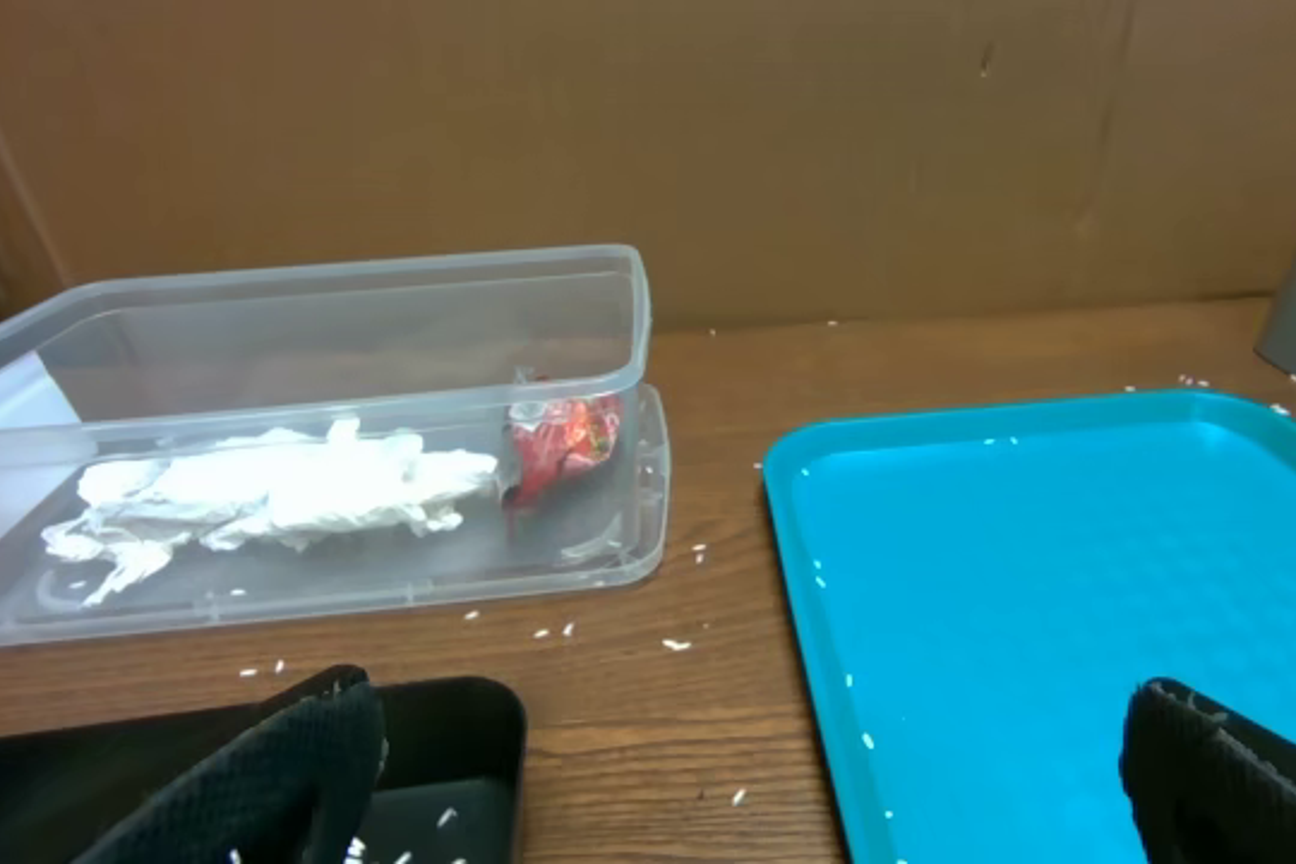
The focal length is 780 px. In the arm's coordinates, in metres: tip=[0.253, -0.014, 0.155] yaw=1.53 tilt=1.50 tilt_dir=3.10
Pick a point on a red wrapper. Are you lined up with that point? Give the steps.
Red wrapper: at (565, 445)
Where the gripper would land, going straight down: below the picture
Offset right in the picture ≈ -0.082 m
Offset up in the picture ≈ 0.222 m
Picture right, in the arm's axes = (cos(yaw), sin(yaw)) = (cos(1.53), sin(1.53)) = (0.041, 0.999)
Picture up, in the arm's axes = (-sin(yaw), cos(yaw)) = (-0.999, 0.041)
Move = offset right × picture right + offset up × picture up = -0.082 × (0.041, 0.999) + 0.222 × (-0.999, 0.041) = (-0.225, -0.073) m
Target = tip + move = (0.253, -0.014) + (-0.225, -0.073) = (0.028, -0.087) m
Length of the move = √((-0.225)² + (-0.073)²) = 0.237 m
Lined up (within 0.02 m)? 0.237 ≥ 0.02, so no
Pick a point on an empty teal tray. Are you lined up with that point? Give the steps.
Empty teal tray: at (1114, 603)
Where the gripper would land, going straight down: below the picture
Offset right in the picture ≈ 0.155 m
Offset up in the picture ≈ 0.191 m
Picture right, in the arm's axes = (cos(yaw), sin(yaw)) = (cos(1.53), sin(1.53)) = (0.041, 0.999)
Picture up, in the arm's axes = (-sin(yaw), cos(yaw)) = (-0.999, 0.041)
Move = offset right × picture right + offset up × picture up = 0.155 × (0.041, 0.999) + 0.191 × (-0.999, 0.041) = (-0.184, 0.163) m
Target = tip + move = (0.253, -0.014) + (-0.184, 0.163) = (0.069, 0.149) m
Length of the move = √((-0.184)² + 0.163²) = 0.246 m
Lined up (within 0.02 m)? 0.246 ≥ 0.02, so no
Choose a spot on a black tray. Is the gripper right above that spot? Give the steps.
Black tray: at (454, 730)
Where the gripper would land, going straight down: below the picture
Offset right in the picture ≈ -0.103 m
Offset up in the picture ≈ 0.111 m
Picture right, in the arm's axes = (cos(yaw), sin(yaw)) = (cos(1.53), sin(1.53)) = (0.041, 0.999)
Picture up, in the arm's axes = (-sin(yaw), cos(yaw)) = (-0.999, 0.041)
Move = offset right × picture right + offset up × picture up = -0.103 × (0.041, 0.999) + 0.111 × (-0.999, 0.041) = (-0.115, -0.098) m
Target = tip + move = (0.253, -0.014) + (-0.115, -0.098) = (0.138, -0.112) m
Length of the move = √((-0.115)² + (-0.098)²) = 0.151 m
Lined up (within 0.02 m)? 0.151 ≥ 0.02, so no
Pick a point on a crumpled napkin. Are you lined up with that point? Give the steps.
Crumpled napkin: at (262, 488)
Where the gripper would land, going straight down: below the picture
Offset right in the picture ≈ -0.215 m
Offset up in the picture ≈ 0.212 m
Picture right, in the arm's axes = (cos(yaw), sin(yaw)) = (cos(1.53), sin(1.53)) = (0.041, 0.999)
Picture up, in the arm's axes = (-sin(yaw), cos(yaw)) = (-0.999, 0.041)
Move = offset right × picture right + offset up × picture up = -0.215 × (0.041, 0.999) + 0.212 × (-0.999, 0.041) = (-0.221, -0.206) m
Target = tip + move = (0.253, -0.014) + (-0.221, -0.206) = (0.032, -0.220) m
Length of the move = √((-0.221)² + (-0.206)²) = 0.302 m
Lined up (within 0.02 m)? 0.302 ≥ 0.02, so no
